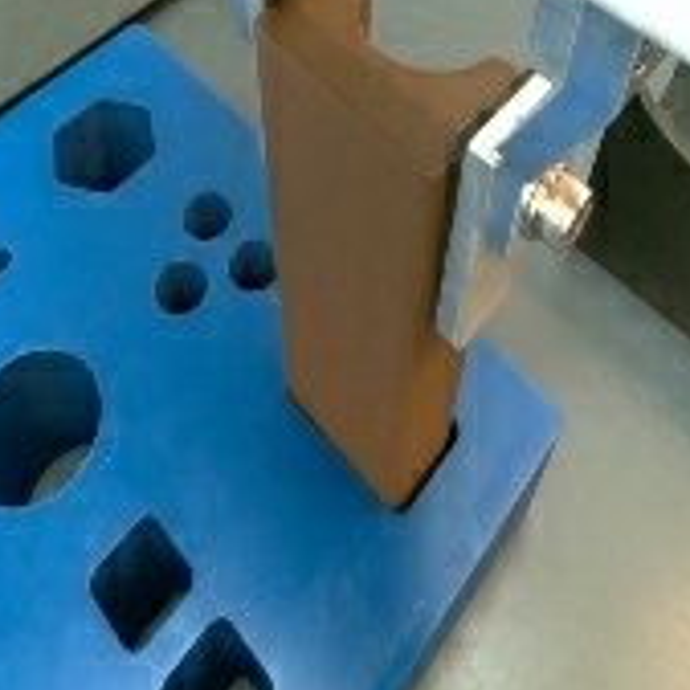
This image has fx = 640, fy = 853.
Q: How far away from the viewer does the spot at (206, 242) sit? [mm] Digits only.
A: 231
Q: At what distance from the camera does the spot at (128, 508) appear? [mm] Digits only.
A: 186
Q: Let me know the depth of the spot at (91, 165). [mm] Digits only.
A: 278
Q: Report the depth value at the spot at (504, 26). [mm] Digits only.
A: 379
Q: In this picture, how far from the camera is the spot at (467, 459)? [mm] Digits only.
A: 194
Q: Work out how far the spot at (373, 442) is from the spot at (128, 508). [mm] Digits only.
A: 74
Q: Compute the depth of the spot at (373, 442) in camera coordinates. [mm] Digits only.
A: 173
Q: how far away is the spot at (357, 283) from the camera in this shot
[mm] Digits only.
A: 140
